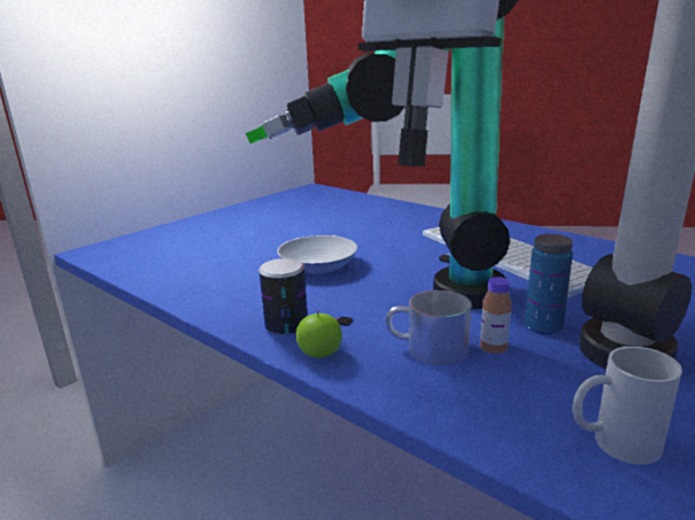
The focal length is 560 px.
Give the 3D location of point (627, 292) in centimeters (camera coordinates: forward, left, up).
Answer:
(74.8, -38.3, -4.4)

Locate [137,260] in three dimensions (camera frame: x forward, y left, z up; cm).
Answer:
(126.9, 47.5, -0.1)

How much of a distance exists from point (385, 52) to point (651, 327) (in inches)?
22.07

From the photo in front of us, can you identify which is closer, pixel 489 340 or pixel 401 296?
pixel 489 340

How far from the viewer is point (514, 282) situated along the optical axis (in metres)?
1.076

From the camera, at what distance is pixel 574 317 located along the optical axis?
0.934 meters

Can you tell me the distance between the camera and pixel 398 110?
889mm

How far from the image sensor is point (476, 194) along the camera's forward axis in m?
0.926

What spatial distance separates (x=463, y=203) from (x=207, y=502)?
1022 mm

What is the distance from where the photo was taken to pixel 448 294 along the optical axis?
86.0cm

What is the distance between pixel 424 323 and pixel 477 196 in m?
0.260

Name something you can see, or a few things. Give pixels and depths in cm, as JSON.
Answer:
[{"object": "can", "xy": [283, 295], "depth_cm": 88.4}, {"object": "mug", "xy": [633, 404], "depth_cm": 58.4}, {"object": "jar", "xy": [548, 282], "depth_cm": 84.7}, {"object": "bottle", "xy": [496, 317], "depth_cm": 81.3}]

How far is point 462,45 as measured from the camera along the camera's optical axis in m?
0.409

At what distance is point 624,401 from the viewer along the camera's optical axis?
59.0cm

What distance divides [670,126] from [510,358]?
1.226 ft

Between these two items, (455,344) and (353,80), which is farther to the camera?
(353,80)

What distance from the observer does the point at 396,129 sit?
8.099 ft
